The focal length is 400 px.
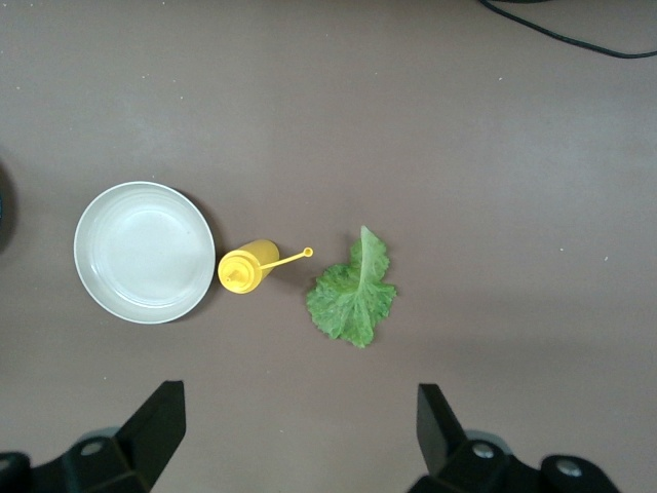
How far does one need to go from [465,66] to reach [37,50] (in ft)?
1.913

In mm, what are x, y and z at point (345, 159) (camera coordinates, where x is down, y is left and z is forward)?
(-121, -20, 546)

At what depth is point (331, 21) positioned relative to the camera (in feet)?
1.718

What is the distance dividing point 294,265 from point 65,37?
17.36 inches

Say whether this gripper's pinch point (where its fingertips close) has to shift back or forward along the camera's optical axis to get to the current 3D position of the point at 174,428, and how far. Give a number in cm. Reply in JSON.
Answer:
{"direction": "back", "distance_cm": 2.3}

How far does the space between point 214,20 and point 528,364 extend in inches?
25.63

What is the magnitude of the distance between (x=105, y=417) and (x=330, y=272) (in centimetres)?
41.8

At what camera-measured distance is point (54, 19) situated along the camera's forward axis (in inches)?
21.05

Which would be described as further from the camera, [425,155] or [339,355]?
[339,355]

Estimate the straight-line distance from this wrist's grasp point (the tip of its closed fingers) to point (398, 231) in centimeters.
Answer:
41.5

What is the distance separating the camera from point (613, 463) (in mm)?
591

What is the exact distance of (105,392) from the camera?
1.975ft

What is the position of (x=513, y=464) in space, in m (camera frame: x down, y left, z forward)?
(0.057, -0.048, 0.103)

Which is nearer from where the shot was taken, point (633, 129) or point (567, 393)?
point (633, 129)

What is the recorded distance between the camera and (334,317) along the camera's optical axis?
21.83 inches

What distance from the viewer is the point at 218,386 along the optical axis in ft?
1.950

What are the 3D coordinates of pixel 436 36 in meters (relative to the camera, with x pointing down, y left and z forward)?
(-0.280, -0.140, 0.522)

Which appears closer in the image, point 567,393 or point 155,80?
point 155,80

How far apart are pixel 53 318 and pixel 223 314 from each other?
25.8 centimetres

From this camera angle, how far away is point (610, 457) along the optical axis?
23.21 inches

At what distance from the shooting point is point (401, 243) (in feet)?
1.832

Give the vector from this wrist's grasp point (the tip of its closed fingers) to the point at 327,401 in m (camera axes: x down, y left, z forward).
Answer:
(0.168, -0.006, 0.427)

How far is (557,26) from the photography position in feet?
1.695

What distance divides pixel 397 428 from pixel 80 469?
56.5 cm

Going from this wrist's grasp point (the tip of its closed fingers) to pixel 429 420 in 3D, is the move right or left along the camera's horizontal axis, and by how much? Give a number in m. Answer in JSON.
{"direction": "right", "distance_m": 0.043}
